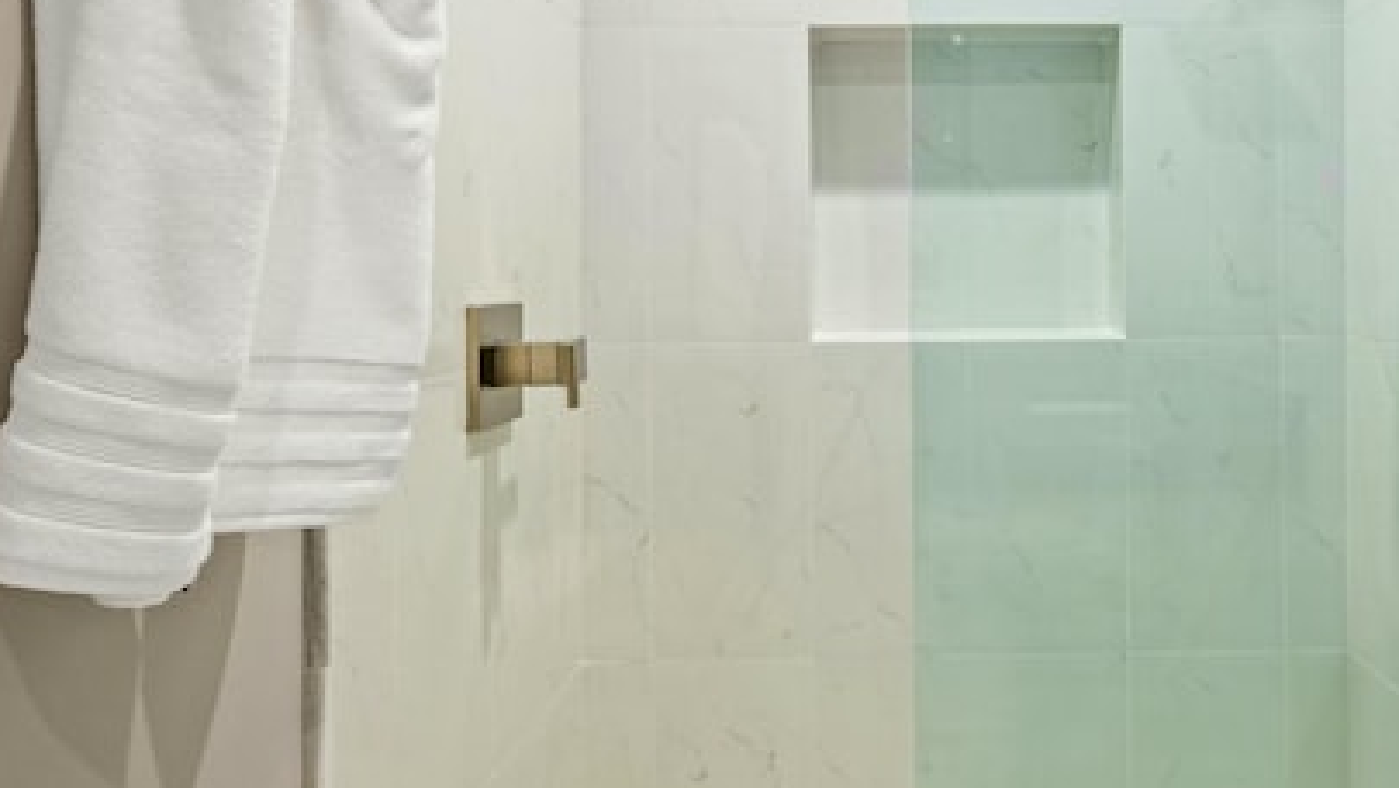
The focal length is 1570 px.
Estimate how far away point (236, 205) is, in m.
1.178
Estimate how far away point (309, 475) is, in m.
1.320
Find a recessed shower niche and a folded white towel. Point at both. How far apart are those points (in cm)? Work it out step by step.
Recessed shower niche: at (965, 181), depth ≈ 204.5 cm
Folded white towel: at (208, 143), depth ≈ 117.2 cm
Difference in the image plane ≈ 58.3 cm
Depth difference = 204.5 - 117.2 = 87.3 cm
Distance = √(difference in the image plane² + depth difference²) = √(58.3² + 87.3²) = 105.0 cm
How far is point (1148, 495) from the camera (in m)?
2.039
